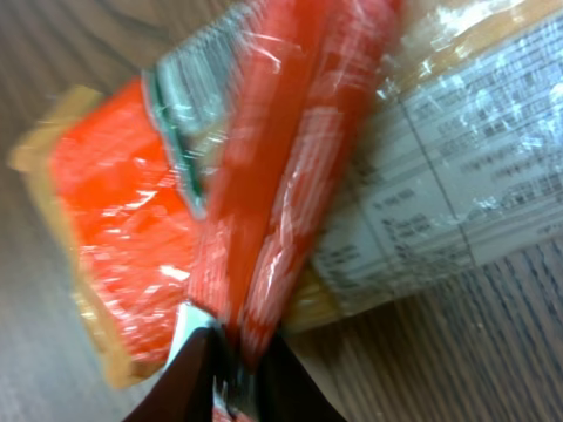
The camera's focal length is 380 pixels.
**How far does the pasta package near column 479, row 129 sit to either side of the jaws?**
Best guess: 46 mm right.

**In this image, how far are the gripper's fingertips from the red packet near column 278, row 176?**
The fingertips are 45 mm from the red packet near column 278, row 176.

